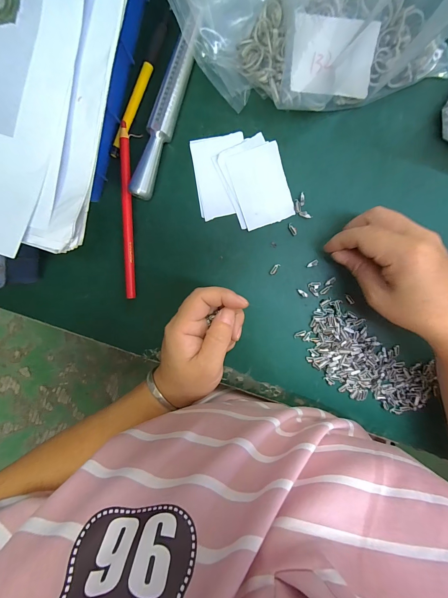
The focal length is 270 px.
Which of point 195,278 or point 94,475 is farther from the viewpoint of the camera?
point 195,278

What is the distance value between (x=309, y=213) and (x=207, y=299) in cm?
14.0

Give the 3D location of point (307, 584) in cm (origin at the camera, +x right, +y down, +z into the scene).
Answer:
(3.8, 13.1, 12.4)

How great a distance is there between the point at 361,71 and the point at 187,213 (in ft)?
0.650

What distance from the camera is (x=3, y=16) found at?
0.166m

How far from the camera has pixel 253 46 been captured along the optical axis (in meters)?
0.233

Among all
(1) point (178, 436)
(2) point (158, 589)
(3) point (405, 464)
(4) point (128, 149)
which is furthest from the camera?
(4) point (128, 149)

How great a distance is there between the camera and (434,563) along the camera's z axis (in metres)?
0.150

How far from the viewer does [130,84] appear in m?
0.254

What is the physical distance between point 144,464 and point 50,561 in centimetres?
5.5

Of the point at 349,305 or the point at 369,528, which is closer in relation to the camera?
the point at 369,528

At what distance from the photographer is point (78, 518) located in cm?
12.9

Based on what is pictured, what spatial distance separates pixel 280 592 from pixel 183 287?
0.745 ft

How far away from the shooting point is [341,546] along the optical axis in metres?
0.156

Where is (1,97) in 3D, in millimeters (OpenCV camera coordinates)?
(-145, -131, 172)

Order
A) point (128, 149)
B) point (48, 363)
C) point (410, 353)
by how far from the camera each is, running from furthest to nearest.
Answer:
1. point (48, 363)
2. point (410, 353)
3. point (128, 149)

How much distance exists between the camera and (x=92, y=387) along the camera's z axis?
1.147 meters

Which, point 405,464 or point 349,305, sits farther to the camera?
point 349,305

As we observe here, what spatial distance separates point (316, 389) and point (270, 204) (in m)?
0.203

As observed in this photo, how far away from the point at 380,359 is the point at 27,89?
36.9cm

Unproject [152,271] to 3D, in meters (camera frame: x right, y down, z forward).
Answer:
(-0.076, -0.029, 0.280)

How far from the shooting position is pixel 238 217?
27.2 cm

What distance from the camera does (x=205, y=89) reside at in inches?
10.16
